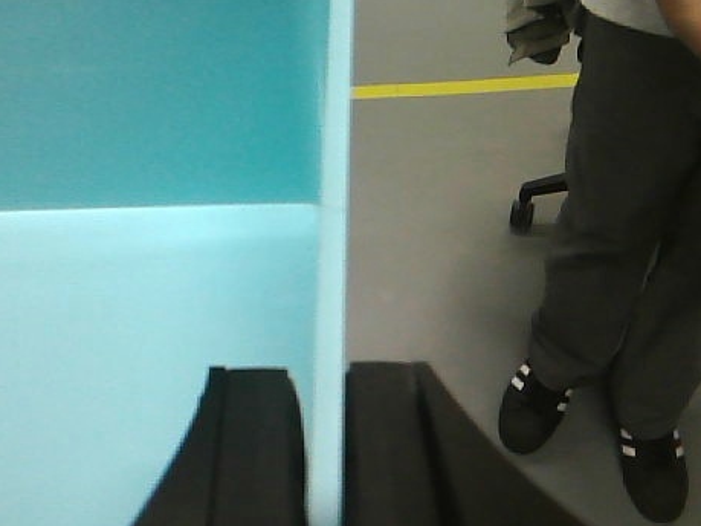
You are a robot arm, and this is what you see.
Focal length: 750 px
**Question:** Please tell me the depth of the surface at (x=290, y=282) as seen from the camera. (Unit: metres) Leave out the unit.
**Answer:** 0.261

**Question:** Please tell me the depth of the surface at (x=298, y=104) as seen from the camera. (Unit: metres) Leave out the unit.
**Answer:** 0.233

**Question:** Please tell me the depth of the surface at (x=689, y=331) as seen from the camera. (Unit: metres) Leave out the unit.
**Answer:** 1.067

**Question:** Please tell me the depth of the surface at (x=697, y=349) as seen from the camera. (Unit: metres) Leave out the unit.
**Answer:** 1.090

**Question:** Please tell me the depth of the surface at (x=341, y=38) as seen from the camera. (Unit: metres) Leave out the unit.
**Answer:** 0.157

